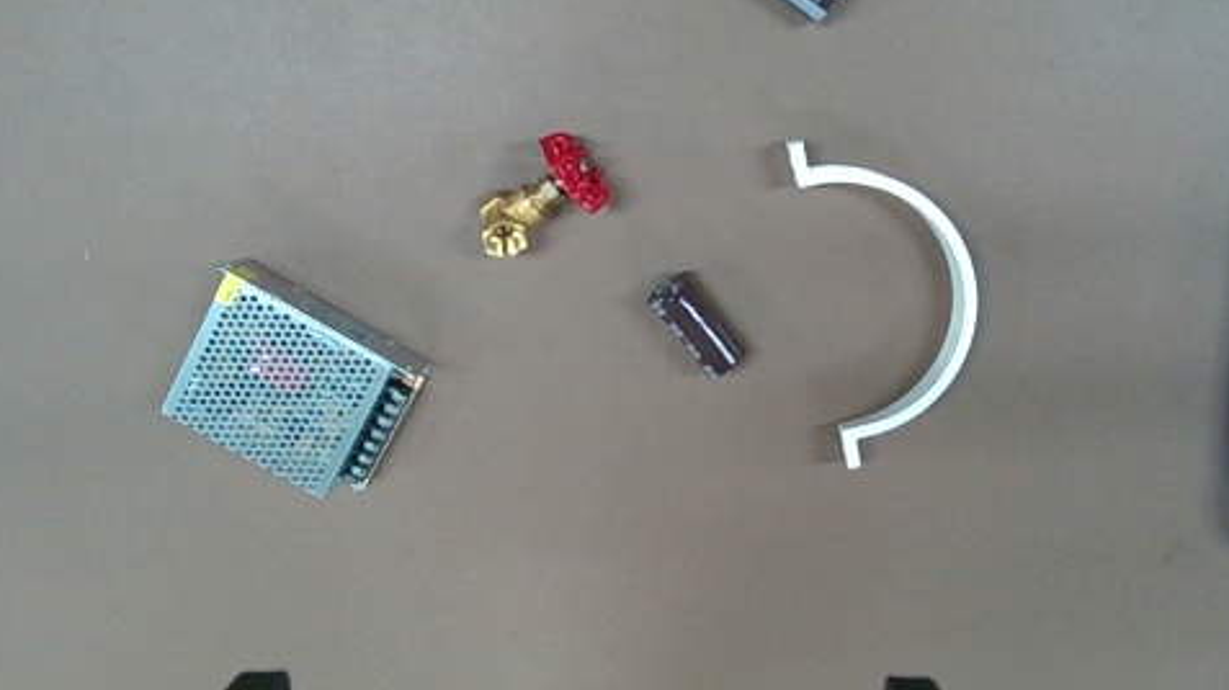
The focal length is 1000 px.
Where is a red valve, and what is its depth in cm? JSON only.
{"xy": [575, 173], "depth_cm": 54.6}
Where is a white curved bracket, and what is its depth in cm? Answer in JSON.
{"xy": [931, 387], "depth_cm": 59.2}
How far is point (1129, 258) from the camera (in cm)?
59.3
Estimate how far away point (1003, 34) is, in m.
0.564
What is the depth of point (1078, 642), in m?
0.653
